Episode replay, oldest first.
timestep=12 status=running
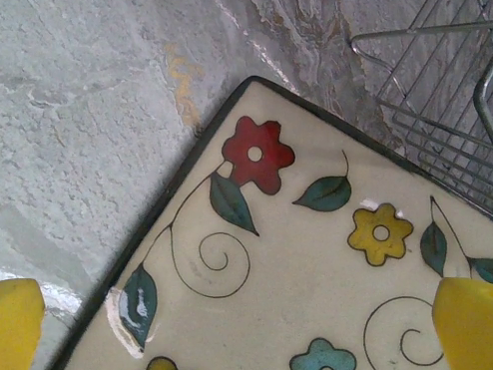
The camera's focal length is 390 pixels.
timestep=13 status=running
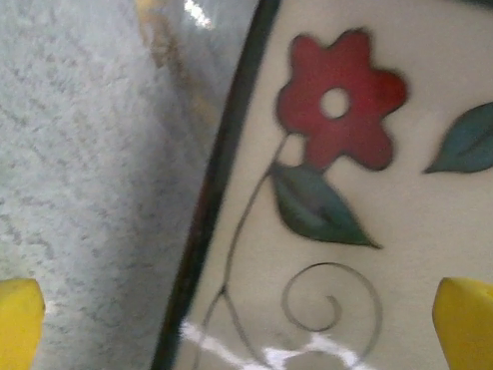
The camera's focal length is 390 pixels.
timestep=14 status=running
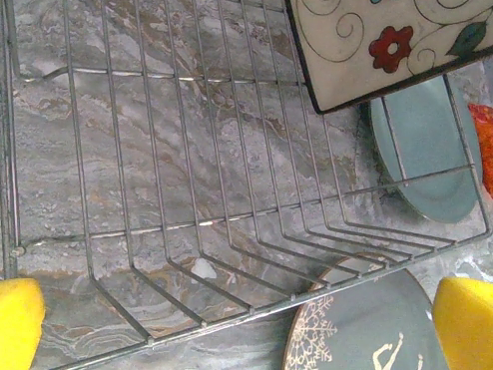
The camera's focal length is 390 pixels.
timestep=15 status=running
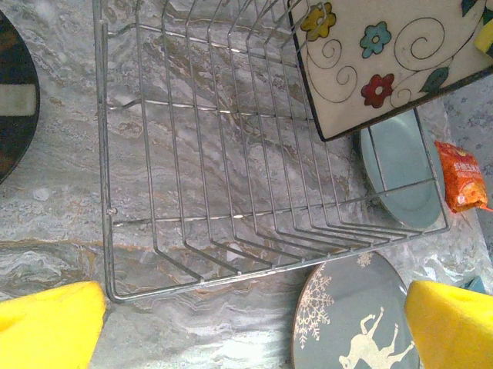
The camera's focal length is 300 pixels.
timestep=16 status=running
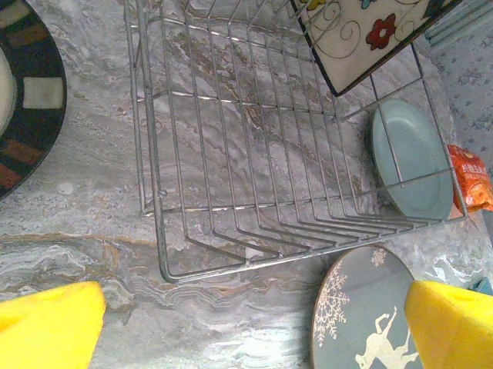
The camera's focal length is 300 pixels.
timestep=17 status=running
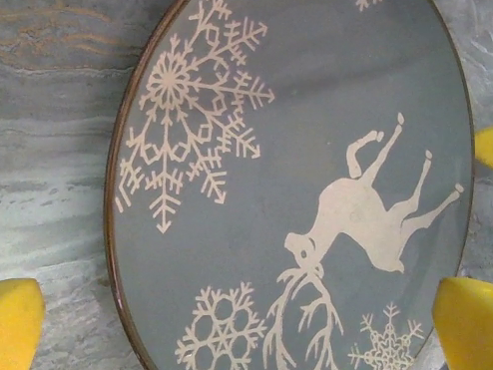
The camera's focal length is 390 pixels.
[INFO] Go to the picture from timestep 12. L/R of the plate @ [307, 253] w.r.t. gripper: Right.
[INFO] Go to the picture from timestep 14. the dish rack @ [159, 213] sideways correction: 5.8 cm left.
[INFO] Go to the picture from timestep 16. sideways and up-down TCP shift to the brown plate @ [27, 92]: 16.9 cm left and 3.8 cm up.
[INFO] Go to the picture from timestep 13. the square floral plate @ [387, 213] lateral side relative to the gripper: Right.
